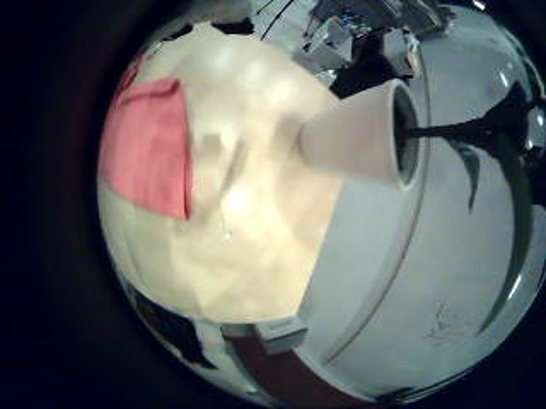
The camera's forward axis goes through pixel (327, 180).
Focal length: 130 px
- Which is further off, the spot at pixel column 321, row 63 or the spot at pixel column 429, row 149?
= spot at pixel column 321, row 63
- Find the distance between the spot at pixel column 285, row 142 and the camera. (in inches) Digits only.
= 10.4
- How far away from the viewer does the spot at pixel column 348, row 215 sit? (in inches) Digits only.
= 33.1
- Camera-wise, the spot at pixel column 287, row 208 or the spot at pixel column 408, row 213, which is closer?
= spot at pixel column 287, row 208
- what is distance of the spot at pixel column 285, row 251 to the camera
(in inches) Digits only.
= 11.6
